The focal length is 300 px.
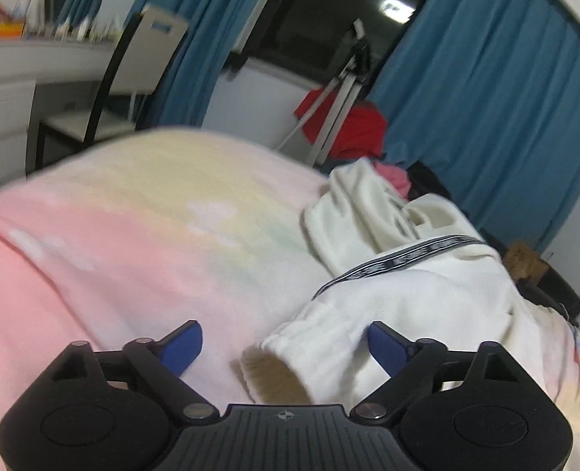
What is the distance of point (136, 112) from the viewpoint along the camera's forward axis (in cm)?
141.3

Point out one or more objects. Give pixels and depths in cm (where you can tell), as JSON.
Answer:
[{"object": "white sweatshirt", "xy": [410, 283]}, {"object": "chair", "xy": [133, 78], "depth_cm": 90.0}, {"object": "tripod", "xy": [343, 93], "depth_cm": 95.5}, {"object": "white dresser", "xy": [2, 97]}]

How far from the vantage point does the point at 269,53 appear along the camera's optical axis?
58.18 inches

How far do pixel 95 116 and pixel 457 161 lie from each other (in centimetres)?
179.3

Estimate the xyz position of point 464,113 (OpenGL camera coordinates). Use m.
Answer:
(0.979, 0.705, -1.359)

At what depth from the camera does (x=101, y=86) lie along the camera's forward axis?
800mm

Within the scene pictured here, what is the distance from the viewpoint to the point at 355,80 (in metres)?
0.946

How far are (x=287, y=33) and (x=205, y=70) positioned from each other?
0.525 m

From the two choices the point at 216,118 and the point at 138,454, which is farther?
the point at 216,118

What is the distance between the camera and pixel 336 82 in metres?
1.009

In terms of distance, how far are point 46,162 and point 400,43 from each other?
202.3 cm

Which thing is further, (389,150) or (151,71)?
(389,150)

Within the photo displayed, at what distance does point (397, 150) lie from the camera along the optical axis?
4.774 ft

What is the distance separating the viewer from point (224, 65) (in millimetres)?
1437

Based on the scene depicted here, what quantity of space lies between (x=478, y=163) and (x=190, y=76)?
1.702 m

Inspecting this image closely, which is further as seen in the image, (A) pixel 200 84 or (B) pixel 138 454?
(A) pixel 200 84

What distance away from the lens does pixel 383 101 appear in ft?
4.442

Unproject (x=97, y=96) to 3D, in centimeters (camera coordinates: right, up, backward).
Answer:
(-68.6, 51.7, -81.8)
